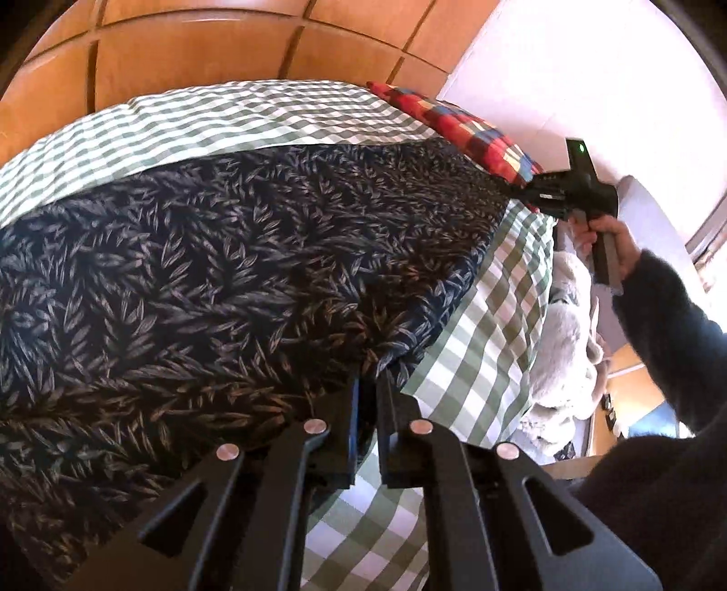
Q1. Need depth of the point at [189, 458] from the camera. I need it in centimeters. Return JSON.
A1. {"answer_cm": 8.5}

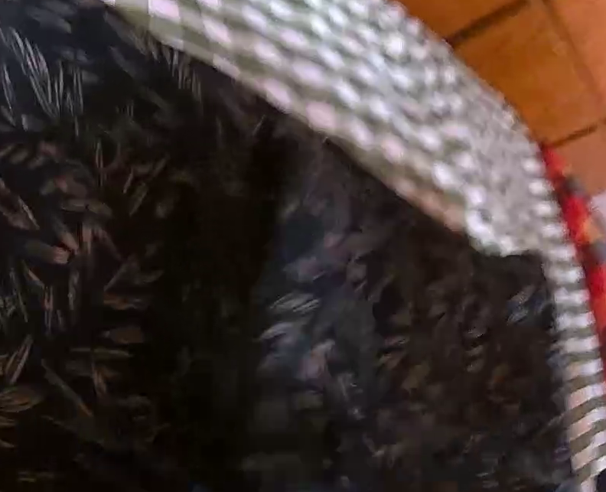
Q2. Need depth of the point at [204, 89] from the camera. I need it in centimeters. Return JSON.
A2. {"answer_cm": 13.5}

